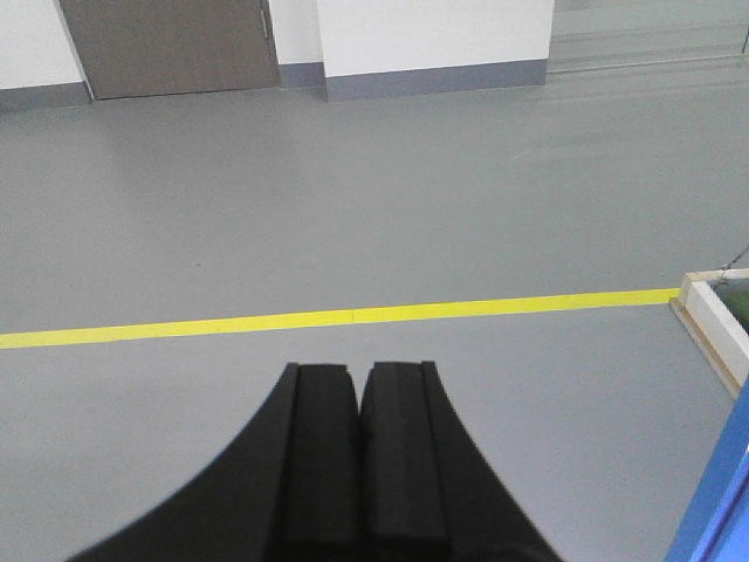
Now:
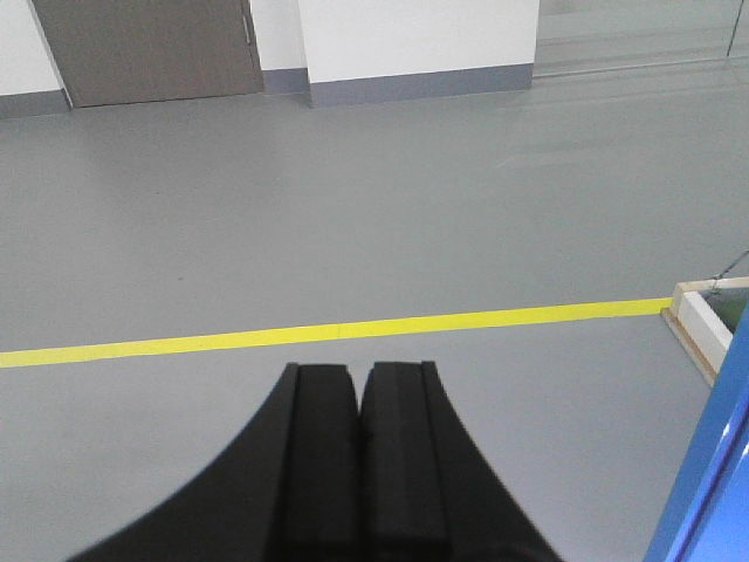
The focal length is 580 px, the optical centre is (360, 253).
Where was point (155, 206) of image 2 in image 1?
[172, 195]
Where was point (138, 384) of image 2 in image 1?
[154, 364]
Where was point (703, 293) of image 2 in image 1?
[712, 283]
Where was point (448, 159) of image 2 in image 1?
[461, 153]
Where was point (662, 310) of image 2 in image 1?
[671, 300]
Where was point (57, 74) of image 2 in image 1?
[79, 66]
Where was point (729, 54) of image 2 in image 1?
[744, 51]
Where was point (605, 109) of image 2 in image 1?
[619, 105]
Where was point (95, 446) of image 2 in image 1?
[112, 422]
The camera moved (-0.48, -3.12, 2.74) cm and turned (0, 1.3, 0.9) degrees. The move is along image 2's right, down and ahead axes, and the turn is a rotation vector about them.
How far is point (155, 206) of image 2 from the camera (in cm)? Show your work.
In image 1: (172, 195)
Lens distortion: small
With the camera's turn undone = (172, 195) rotated by (0, -1.3, -0.9) degrees = (156, 198)
Parallax in y = 198 − 206 = -8 px, too small to triangulate
Depth ≈ 208.8 cm
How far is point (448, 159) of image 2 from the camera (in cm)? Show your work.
In image 1: (461, 153)
Lens distortion: small
With the camera's turn undone = (461, 153) rotated by (0, -1.3, -0.9) degrees = (446, 152)
Parallax in y = 152 − 159 = -7 px, too small to triangulate
Depth ≈ 213.5 cm
